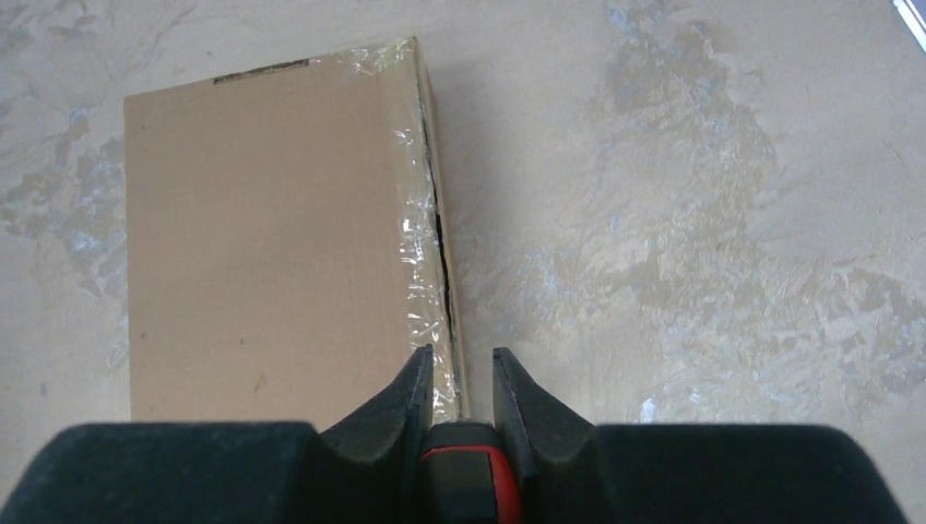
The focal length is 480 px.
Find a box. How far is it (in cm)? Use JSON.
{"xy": [291, 278], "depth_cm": 26.1}
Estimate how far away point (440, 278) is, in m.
0.256
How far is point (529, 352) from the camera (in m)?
0.298
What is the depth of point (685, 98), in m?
0.307
